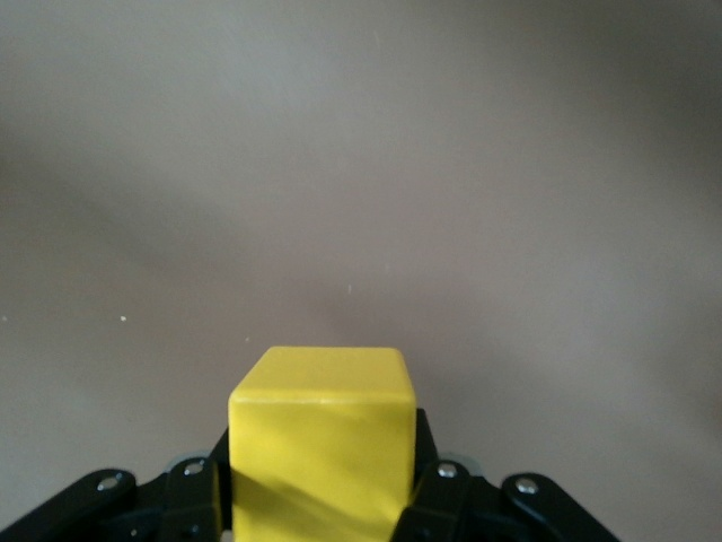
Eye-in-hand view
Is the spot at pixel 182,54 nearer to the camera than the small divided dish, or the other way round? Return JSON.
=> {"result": null}
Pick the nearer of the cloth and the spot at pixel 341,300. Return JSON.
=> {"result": null}
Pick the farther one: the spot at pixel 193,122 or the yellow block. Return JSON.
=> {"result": "spot at pixel 193,122"}
